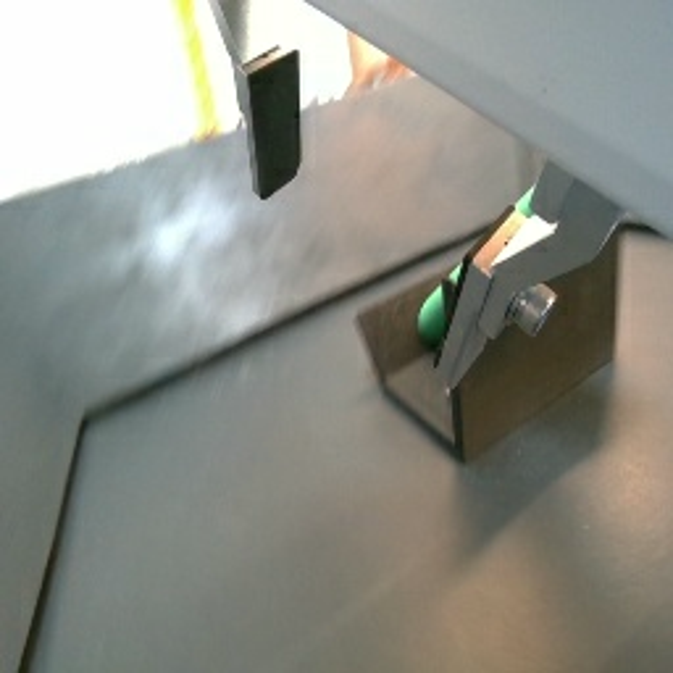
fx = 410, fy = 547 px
Prompt: Is the point at x=356, y=282 nearer than 18 centimeters to the camera or not? (Y/N)
Response: N

Prompt: Find the distance between the point at x=408, y=274 and the camera. Give it in centimetres.
Response: 43.4 centimeters

Prompt: Can you tell me whether the point at x=216, y=69 or the point at x=264, y=461 is closer to the camera?
Response: the point at x=264, y=461

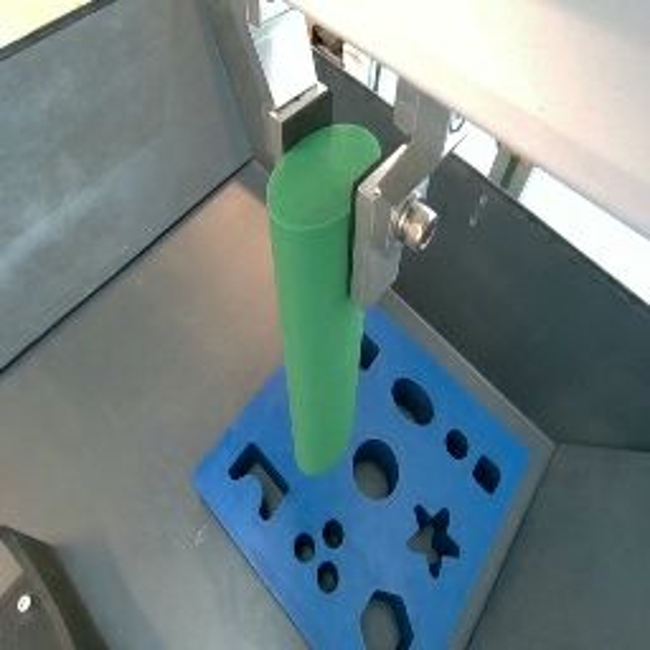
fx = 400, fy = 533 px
Prompt: Is the point at x=97, y=288 nearer than 71 centimeters to the camera or not? (Y/N)
Response: Y

Prompt: Find the distance between the point at x=443, y=196 and the camera. Give it in centimetres.
Response: 42.2 centimeters

Prompt: Can you tell me whether the point at x=402, y=519 or the point at x=374, y=486 is closer to the camera?
Response: the point at x=402, y=519

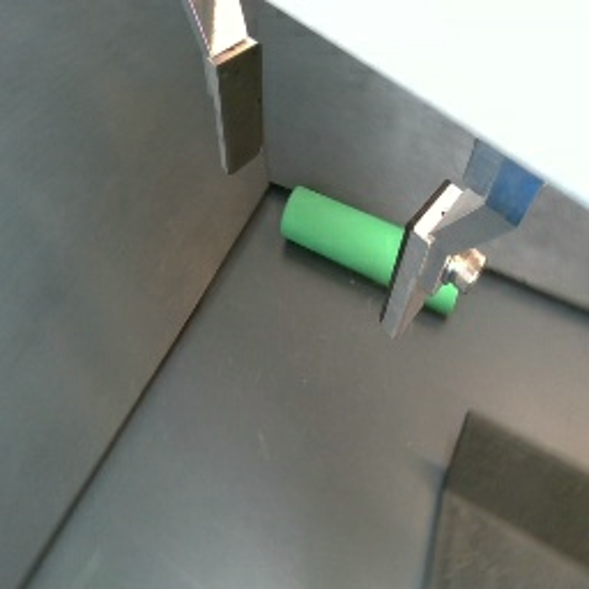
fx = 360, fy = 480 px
Prompt: Is the point at x=35, y=495 nearer than 10 centimeters to the camera or not? (Y/N)
Response: N

Prompt: Find the distance between the point at x=132, y=337 and the camera. Give it in centimetres.
Response: 26.2 centimeters

Prompt: Can you tell me whether the point at x=288, y=93 or the point at x=525, y=332 is closer to the camera?
Response: the point at x=525, y=332

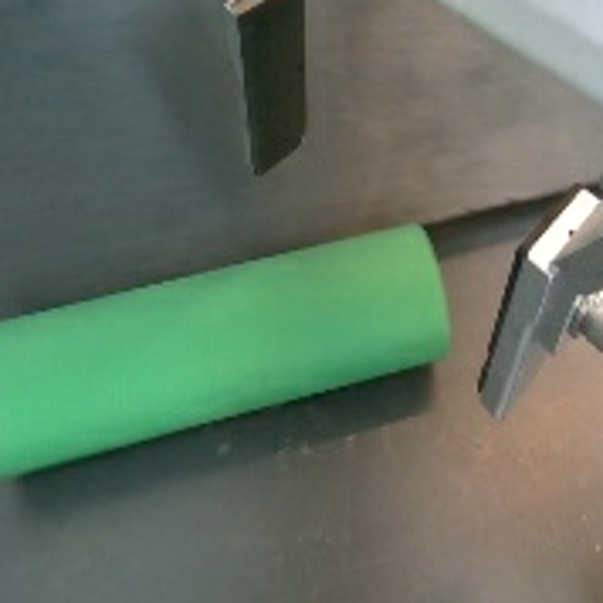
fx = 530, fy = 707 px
Prompt: Is the point at x=140, y=198 nearer than 30 centimeters to the camera or not? (Y/N)
Response: Y

Prompt: Find the distance between the point at x=276, y=435 and the camera. Give it in centimetres.
Response: 18.2 centimeters

Prompt: Can you tell me whether the point at x=357, y=506 or the point at x=452, y=28 is closer to the camera?
Response: the point at x=357, y=506

